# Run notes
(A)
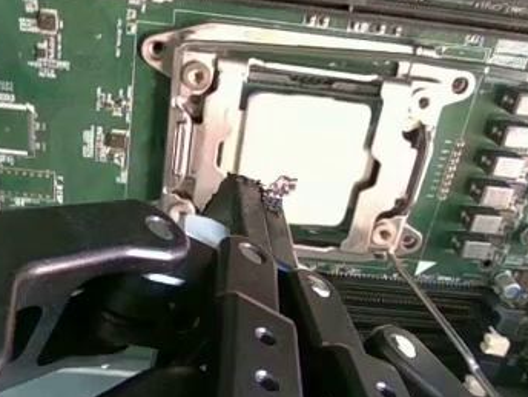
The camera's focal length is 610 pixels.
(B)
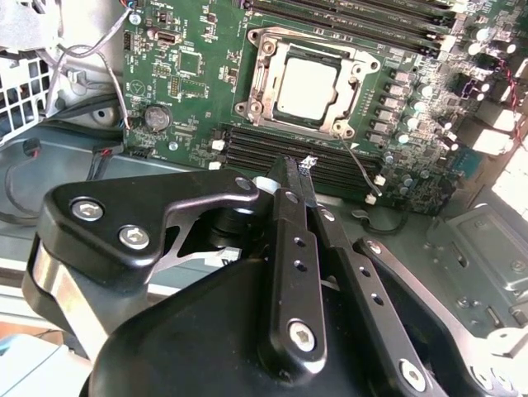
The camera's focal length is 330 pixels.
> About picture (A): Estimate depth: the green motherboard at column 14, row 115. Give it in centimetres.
18.6
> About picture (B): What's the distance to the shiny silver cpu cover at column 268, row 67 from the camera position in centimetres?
24.8
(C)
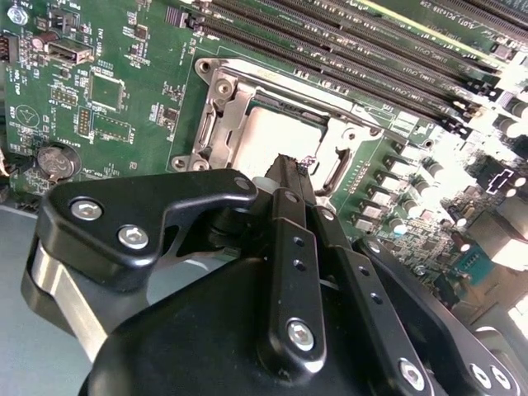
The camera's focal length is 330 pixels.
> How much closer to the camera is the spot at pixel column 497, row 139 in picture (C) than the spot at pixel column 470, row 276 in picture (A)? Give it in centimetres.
5.6
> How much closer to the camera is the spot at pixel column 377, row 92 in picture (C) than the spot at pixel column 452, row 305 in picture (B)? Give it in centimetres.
5.9
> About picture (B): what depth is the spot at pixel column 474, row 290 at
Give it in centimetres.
22.1
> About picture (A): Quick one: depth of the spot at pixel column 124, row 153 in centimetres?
19.6
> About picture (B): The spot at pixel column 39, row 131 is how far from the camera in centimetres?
28.7
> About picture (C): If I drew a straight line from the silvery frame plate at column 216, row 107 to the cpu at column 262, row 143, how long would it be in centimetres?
3.0
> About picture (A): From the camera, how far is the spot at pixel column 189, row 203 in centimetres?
20.0
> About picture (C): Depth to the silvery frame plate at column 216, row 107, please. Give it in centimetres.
16.8
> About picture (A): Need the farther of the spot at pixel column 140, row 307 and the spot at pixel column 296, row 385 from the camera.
spot at pixel column 140, row 307
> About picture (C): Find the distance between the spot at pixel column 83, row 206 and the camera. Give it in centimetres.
7.3
